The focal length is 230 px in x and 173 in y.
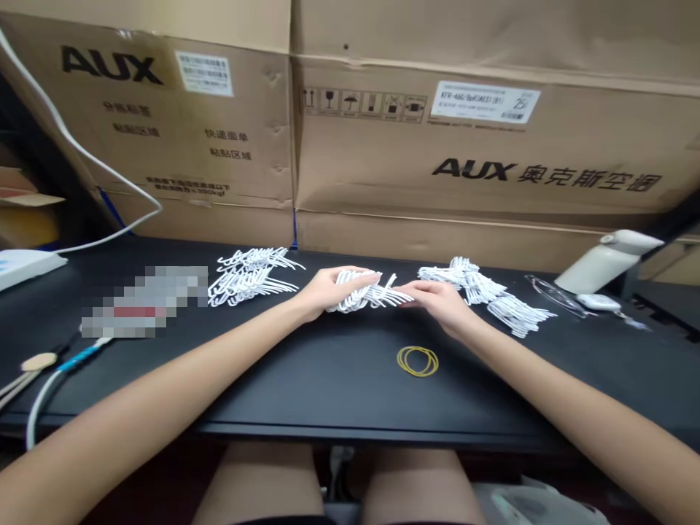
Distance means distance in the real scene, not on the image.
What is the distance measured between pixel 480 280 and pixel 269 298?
36.8 centimetres

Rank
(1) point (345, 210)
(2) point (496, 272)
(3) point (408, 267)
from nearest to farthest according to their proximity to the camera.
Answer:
(1) point (345, 210), (3) point (408, 267), (2) point (496, 272)

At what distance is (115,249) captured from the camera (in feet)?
1.448

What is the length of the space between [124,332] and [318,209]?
387 mm

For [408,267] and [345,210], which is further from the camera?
[408,267]

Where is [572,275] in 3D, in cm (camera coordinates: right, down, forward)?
(48.4, 3.8, 49.1)

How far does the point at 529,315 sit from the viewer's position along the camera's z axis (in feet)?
1.139

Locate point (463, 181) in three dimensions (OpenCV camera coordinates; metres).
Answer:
(0.199, -0.188, 0.401)

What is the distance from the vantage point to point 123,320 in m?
0.309

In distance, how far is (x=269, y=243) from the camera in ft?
1.725

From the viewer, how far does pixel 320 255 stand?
541 mm

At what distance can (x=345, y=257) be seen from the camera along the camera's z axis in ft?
1.780

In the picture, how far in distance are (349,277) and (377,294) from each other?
50 mm

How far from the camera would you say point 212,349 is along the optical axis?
218mm

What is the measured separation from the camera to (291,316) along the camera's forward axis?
0.264 meters

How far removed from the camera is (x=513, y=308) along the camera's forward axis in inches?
14.27

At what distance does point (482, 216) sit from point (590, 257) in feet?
0.811

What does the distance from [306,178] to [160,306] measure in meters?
0.361

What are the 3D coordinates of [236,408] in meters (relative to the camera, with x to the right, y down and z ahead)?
(-0.117, 0.200, 0.238)

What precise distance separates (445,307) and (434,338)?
10.4 centimetres

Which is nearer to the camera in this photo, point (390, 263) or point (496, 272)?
point (390, 263)

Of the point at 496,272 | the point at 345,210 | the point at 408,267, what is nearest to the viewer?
the point at 345,210
